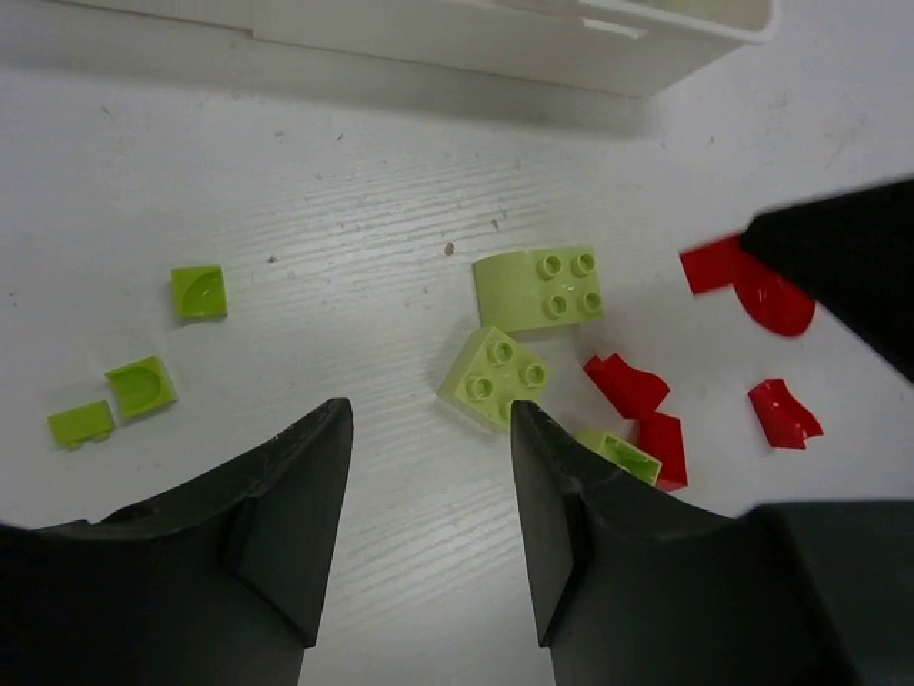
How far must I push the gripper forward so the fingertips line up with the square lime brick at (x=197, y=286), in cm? around 5.4 cm
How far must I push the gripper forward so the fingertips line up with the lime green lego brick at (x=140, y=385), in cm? around 2.4 cm
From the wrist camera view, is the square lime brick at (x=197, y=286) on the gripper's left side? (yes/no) yes
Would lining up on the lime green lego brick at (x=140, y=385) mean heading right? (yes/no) no
